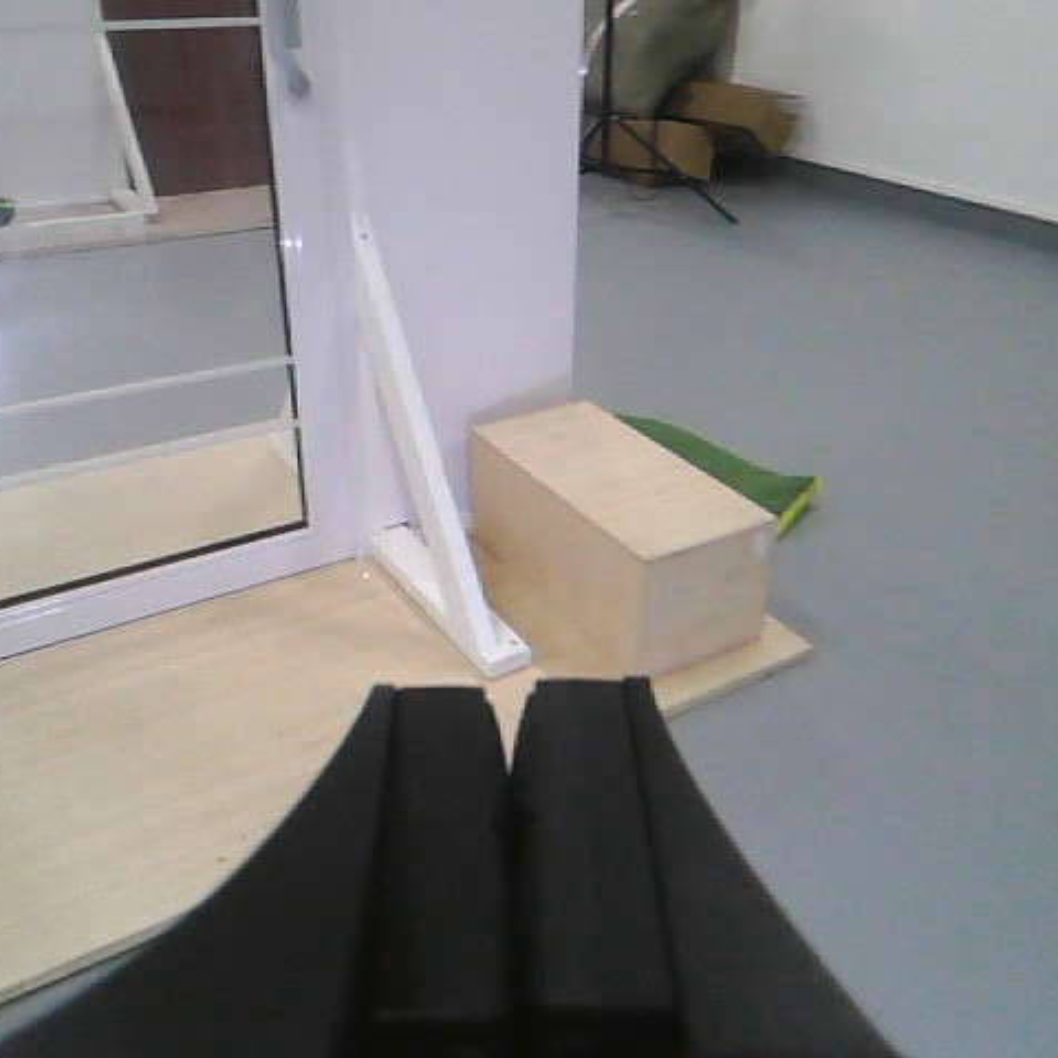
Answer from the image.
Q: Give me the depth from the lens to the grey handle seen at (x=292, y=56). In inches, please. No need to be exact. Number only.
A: 57
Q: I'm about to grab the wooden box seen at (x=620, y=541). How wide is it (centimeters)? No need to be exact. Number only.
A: 31
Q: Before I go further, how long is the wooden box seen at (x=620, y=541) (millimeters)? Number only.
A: 537
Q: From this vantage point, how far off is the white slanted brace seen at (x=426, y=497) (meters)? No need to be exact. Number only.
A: 1.58
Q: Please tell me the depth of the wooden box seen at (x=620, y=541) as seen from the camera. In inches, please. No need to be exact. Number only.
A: 59
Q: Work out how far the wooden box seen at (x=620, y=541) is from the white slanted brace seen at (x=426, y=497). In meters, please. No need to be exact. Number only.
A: 0.29
